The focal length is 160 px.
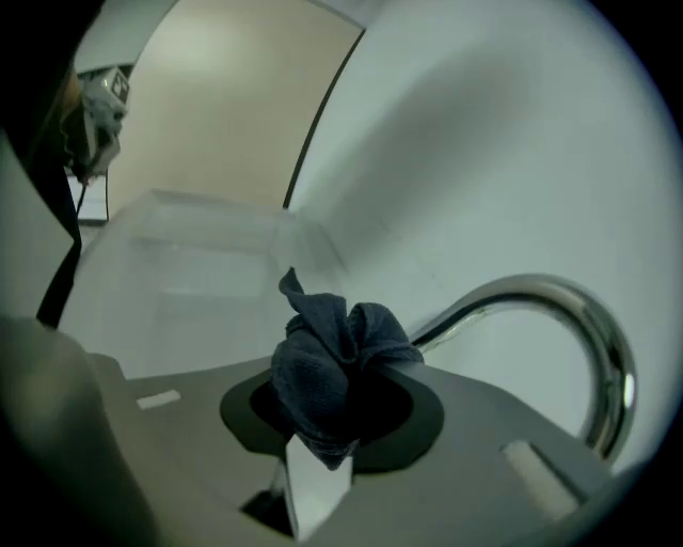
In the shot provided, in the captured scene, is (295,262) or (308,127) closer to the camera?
(295,262)

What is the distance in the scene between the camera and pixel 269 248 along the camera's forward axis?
14.98 inches

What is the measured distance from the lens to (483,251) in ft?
0.482

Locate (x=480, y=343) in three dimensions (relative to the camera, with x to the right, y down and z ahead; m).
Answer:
(0.164, 0.085, 0.141)

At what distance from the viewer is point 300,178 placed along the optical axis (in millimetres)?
659

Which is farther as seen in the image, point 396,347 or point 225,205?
point 225,205

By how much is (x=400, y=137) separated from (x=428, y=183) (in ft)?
0.416

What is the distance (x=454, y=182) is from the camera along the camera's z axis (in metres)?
0.173

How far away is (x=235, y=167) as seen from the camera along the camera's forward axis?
562mm

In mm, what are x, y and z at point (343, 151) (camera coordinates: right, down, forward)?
(13, -336, 397)

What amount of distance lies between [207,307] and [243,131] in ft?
2.270

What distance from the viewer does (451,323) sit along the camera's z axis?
4.43 inches

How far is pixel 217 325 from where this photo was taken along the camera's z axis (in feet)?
0.951

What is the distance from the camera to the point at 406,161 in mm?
235

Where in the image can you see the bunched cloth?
(331,363)

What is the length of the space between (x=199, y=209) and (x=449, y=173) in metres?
0.535

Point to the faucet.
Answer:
(538, 295)

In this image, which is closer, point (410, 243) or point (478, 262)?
point (478, 262)

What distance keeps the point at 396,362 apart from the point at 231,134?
0.869 metres
